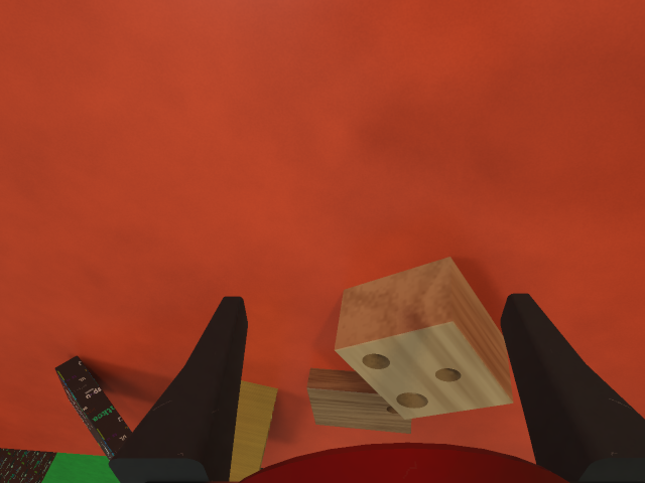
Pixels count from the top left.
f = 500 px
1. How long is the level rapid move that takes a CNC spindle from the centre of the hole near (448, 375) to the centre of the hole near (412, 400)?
0.03 m.
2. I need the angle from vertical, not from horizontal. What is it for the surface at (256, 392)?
0°.
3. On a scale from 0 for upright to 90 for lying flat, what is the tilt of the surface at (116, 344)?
90°.
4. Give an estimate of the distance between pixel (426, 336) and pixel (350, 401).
0.12 m.
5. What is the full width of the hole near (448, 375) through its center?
0.01 m.
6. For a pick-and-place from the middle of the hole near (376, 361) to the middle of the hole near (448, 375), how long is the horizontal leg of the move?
0.03 m.
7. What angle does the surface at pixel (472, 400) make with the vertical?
90°.
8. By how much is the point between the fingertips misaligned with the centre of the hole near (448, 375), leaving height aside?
0.11 m.
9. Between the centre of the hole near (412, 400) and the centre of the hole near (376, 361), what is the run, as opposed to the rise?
0.04 m.
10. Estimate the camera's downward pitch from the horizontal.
44°.
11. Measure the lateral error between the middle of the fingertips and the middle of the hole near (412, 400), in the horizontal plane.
0.13 m.
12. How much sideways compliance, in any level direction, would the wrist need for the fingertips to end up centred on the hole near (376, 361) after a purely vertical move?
0.09 m.
